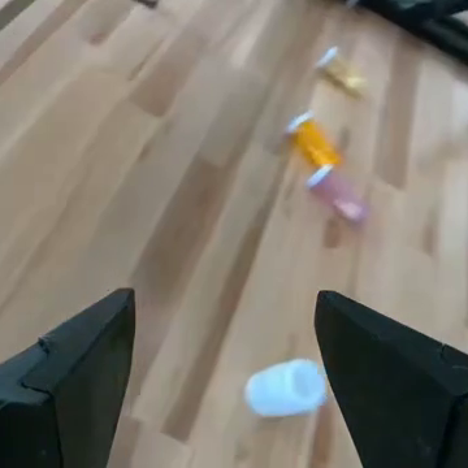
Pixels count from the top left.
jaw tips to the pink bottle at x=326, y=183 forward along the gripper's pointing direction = 323 millimetres
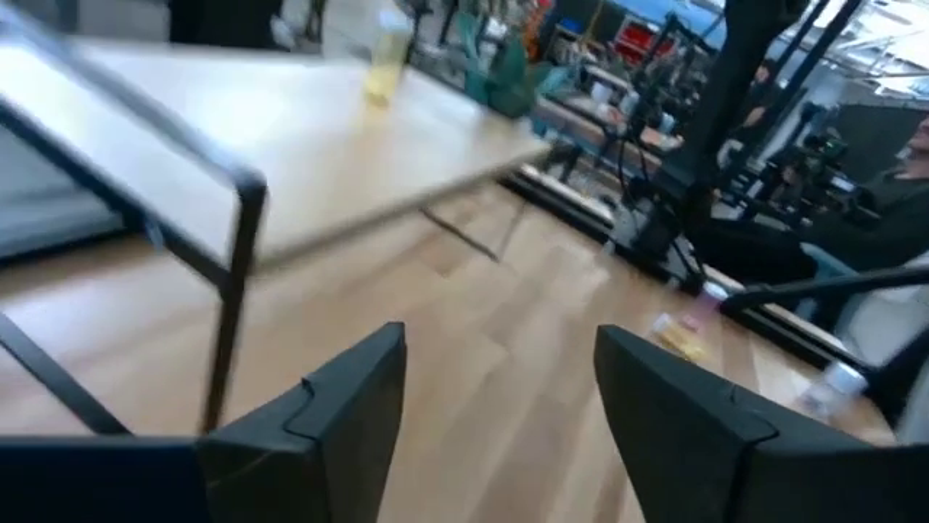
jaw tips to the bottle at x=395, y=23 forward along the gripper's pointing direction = 303 millimetres
